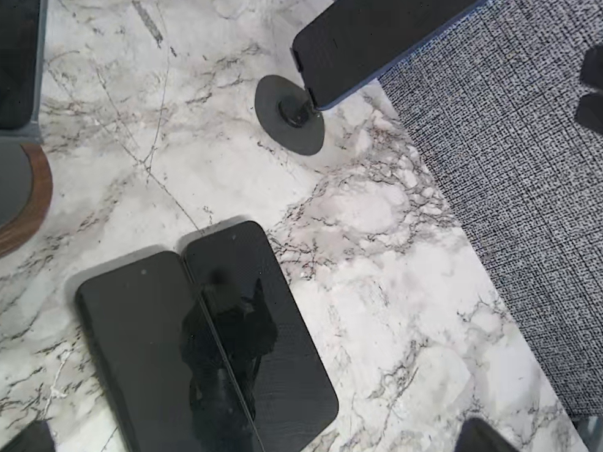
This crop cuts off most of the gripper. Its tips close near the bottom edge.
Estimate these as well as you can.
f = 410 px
Question: I need the distance from the fingertips to the phone at pixel (164, 377).
[A] 7.9 centimetres
[B] 3.9 centimetres
[C] 16.0 centimetres
[D] 32.5 centimetres
Answer: C

